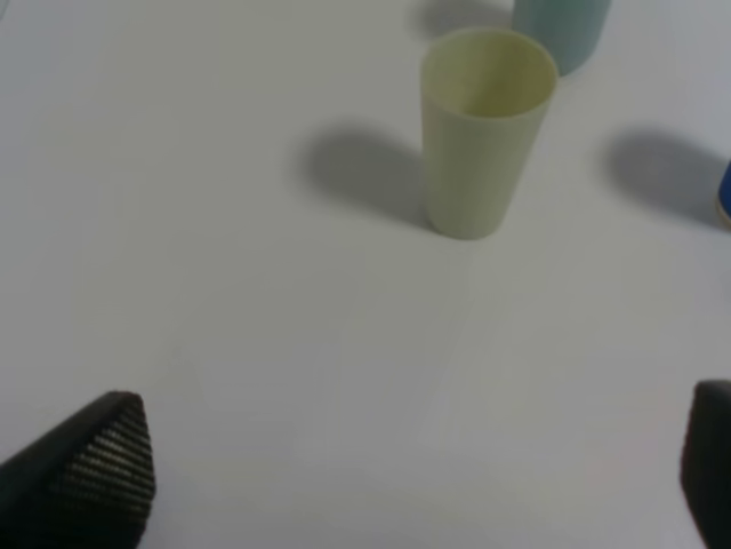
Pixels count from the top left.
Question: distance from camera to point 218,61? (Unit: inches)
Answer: 18.4 in

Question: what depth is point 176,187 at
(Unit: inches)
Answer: 15.5 in

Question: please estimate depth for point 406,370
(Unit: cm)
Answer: 32.2 cm

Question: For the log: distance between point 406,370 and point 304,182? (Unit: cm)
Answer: 13.5 cm

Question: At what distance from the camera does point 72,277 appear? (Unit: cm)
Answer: 35.3 cm

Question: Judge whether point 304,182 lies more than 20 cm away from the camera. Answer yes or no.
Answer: Yes

